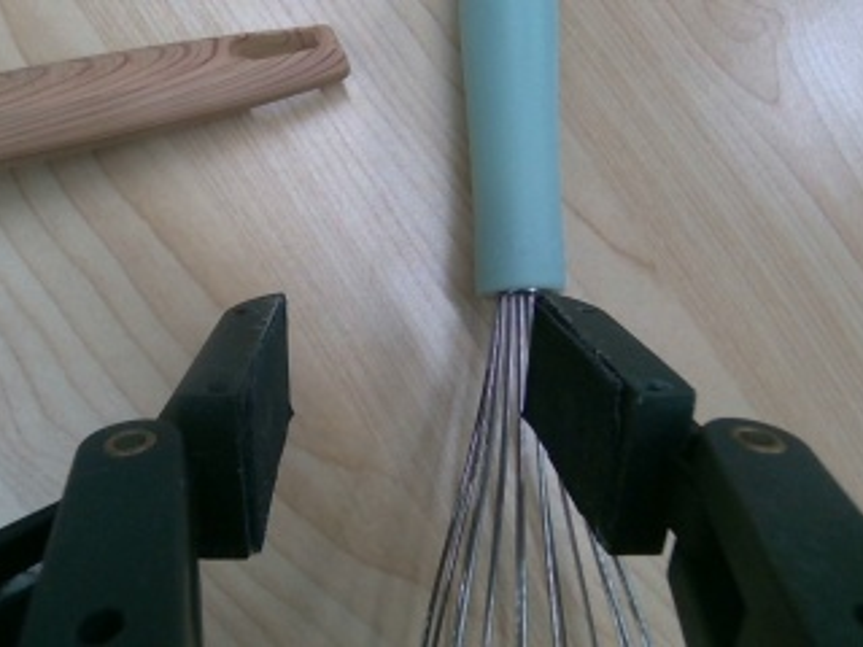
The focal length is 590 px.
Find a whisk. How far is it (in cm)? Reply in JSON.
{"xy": [527, 570], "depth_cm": 16.5}
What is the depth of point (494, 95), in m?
0.144
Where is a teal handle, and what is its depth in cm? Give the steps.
Position in the image: (511, 28)
Endpoints: (470, 147), (556, 144)
Size in the image = √((556 − 470)² + (147 − 144)²) = 86 px
Physical size ≈ 2.1 cm
Depth = focal length × physical size ÷ size in the image = 590 × 2.1 ÷ 86 = 14.4 cm
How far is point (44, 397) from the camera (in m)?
0.154
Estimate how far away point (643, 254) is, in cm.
16.9
